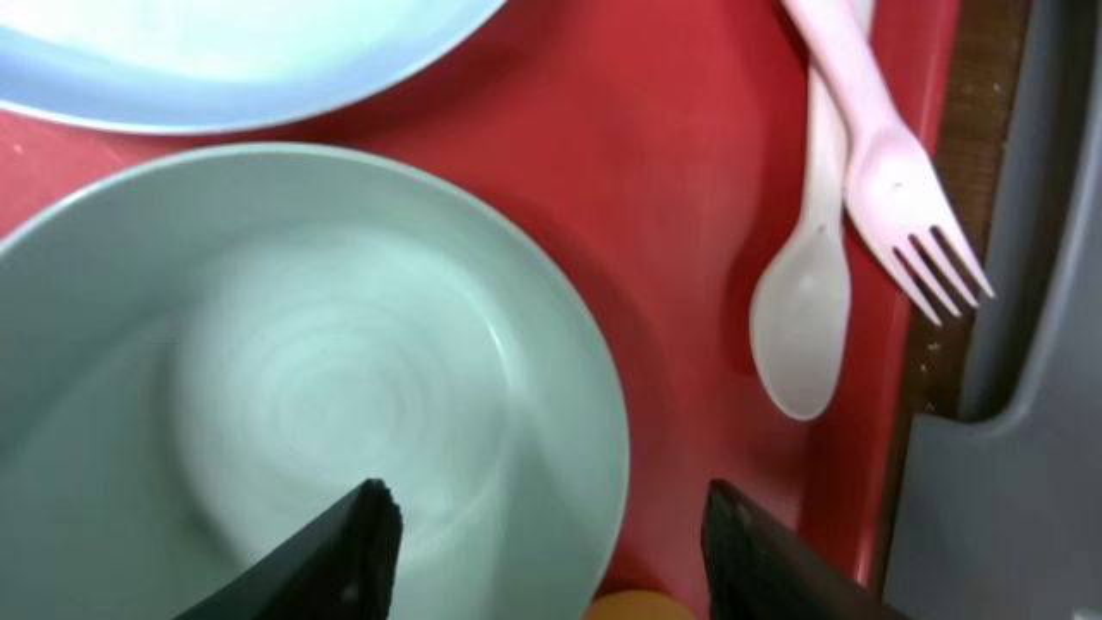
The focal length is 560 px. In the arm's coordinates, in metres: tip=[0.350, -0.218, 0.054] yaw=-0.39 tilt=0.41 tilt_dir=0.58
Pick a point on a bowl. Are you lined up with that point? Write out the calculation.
Bowl: at (293, 329)
Spot straight below the gripper: (501, 415)
Offset right in the image ≈ -0.051 m
Offset up in the image ≈ 0.023 m
Image right, in the arm's axes = (cos(yaw), sin(yaw)) = (cos(-0.39), sin(-0.39)) = (0.925, -0.380)
Image up, in the arm's axes = (-sin(yaw), cos(yaw)) = (0.380, 0.925)
Move = offset right * image right + offset up * image up = -0.051 * (0.925, -0.380) + 0.023 * (0.380, 0.925) = (-0.038, 0.041) m
Target = tip + move = (0.350, -0.218) + (-0.038, 0.041) = (0.312, -0.177) m
Length of the move = sqrt((-0.038)^2 + 0.041^2) = 0.056 m
Lined up (within 0.02 m)? 0.056 >= 0.02, so no
